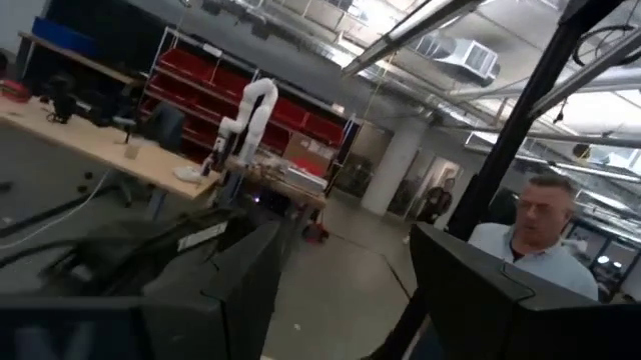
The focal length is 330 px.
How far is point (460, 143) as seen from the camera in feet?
16.680

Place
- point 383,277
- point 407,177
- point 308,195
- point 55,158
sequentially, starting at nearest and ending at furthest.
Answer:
point 308,195 → point 55,158 → point 383,277 → point 407,177

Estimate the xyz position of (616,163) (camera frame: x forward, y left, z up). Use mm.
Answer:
(3947, -3619, 240)

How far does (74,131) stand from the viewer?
2.036 metres

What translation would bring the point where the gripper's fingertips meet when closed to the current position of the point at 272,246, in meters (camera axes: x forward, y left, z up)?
(-0.021, 0.024, 0.002)

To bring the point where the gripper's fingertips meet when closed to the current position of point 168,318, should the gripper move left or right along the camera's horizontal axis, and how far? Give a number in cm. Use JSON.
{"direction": "left", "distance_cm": 2.9}

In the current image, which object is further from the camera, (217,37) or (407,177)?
(407,177)

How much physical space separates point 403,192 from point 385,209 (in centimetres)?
39.1

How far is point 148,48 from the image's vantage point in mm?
4366

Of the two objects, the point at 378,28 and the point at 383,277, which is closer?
the point at 378,28

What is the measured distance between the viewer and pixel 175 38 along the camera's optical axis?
14.377 ft

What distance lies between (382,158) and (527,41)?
2.484 meters

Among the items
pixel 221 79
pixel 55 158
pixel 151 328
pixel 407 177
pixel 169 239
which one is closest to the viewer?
pixel 151 328

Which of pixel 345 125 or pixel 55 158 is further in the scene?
pixel 345 125

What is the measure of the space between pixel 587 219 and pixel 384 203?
2.639m

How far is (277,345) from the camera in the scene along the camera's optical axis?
2.190m

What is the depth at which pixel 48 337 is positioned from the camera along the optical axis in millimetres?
34

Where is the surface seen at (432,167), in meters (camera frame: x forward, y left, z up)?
(4.976, -1.684, 0.238)

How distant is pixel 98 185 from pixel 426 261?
11.731 ft

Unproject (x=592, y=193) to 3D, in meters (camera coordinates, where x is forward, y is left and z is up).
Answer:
(4.165, -3.508, -0.138)

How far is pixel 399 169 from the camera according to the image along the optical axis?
513.4 cm

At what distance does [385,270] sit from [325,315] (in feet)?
5.828

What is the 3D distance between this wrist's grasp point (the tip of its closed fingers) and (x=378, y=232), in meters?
5.153

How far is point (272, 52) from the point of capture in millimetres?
4632

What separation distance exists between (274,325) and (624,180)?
4478 mm

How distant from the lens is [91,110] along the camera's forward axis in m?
2.136

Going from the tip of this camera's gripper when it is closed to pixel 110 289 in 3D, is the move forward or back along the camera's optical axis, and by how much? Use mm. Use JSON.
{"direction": "forward", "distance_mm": 208}
